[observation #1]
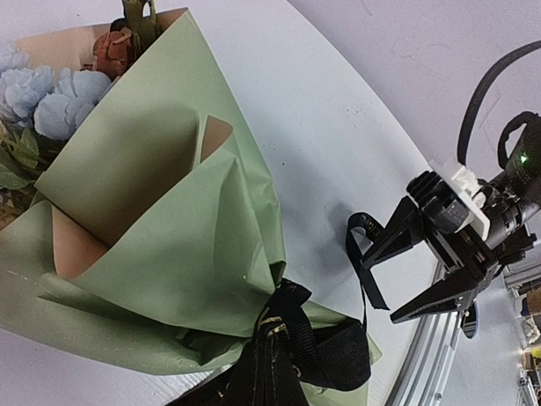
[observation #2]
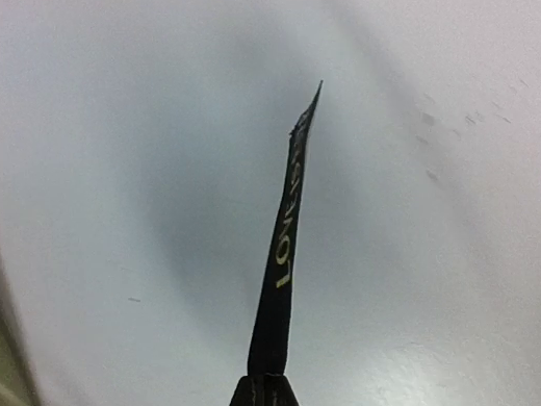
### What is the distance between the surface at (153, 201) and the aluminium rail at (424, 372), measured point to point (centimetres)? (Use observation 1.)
39.0

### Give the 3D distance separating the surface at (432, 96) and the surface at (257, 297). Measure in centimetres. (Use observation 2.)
14.7

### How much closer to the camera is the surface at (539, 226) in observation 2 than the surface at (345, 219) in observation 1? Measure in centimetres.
20.1

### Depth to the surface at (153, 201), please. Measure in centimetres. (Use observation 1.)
14.6

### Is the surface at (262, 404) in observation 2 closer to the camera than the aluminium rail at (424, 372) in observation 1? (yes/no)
yes

